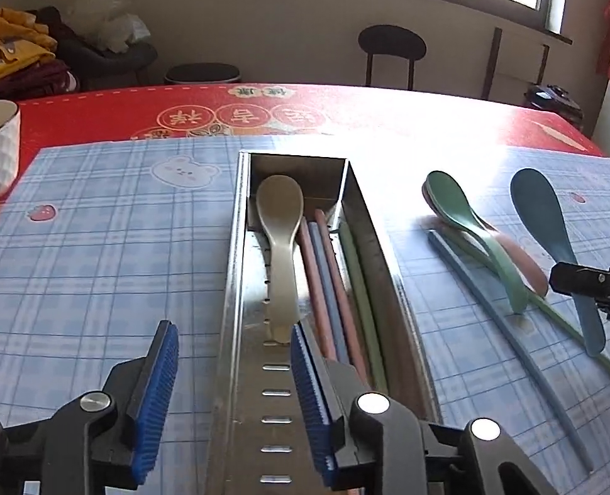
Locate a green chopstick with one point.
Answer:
(575, 335)

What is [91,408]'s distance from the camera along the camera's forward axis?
0.07 meters

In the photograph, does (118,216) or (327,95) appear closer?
(118,216)

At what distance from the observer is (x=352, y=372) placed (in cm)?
9.6

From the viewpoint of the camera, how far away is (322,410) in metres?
0.08

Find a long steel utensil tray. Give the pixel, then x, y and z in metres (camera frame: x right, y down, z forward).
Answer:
(235, 291), at (-0.034, 0.022, 0.190)

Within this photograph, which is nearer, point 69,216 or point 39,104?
point 69,216

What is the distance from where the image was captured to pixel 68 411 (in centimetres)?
6.5

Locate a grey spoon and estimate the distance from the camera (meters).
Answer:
(280, 247), 0.251 meters

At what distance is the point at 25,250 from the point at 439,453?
29.4 cm

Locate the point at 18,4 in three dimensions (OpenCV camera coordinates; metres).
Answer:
(-0.869, -0.786, 0.792)

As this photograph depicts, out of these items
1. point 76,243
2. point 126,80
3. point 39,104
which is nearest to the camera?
point 76,243

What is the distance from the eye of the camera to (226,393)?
0.14 metres

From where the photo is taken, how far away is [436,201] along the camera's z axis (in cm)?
32.1

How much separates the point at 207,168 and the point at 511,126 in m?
0.54

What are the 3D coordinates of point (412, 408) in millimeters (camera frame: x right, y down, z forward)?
(52, 73, 163)

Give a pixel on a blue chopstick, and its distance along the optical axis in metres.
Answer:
(525,356), 0.219 metres

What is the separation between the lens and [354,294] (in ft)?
0.83

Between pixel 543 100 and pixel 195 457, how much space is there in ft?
5.19

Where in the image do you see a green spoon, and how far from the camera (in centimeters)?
(474,228), 29.6 centimeters

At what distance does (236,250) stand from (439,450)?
0.526ft

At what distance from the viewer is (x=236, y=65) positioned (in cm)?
117.8
